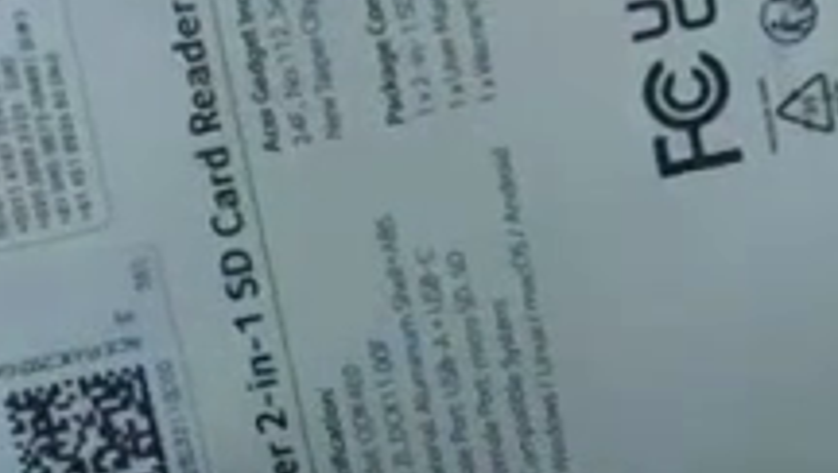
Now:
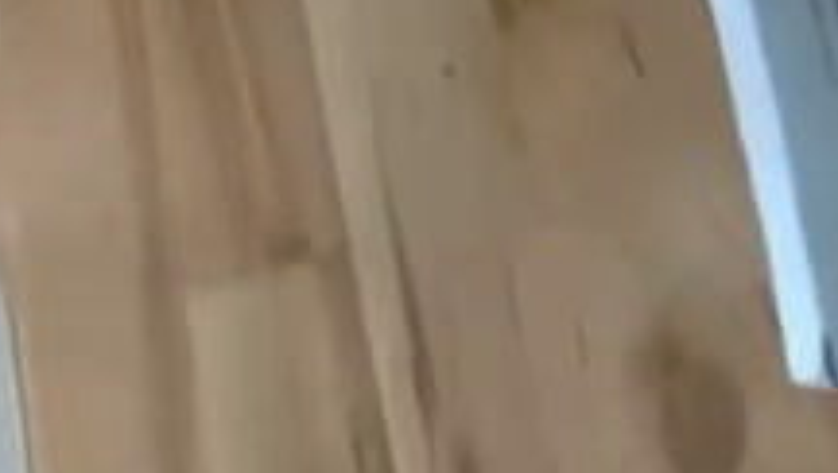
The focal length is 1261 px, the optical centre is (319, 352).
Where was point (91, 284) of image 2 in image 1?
out of view
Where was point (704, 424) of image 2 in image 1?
out of view
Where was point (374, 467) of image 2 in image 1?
out of view
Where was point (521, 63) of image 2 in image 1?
out of view
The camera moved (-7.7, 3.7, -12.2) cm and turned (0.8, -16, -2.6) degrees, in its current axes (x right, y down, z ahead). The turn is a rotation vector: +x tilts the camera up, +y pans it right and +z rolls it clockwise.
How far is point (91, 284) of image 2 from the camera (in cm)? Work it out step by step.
Match in image 1: out of view, so can't triangulate
Depth by eye ≈ 31.9 cm
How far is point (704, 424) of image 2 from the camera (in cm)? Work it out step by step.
Match in image 1: out of view, so can't triangulate
Depth by eye ≈ 25.2 cm
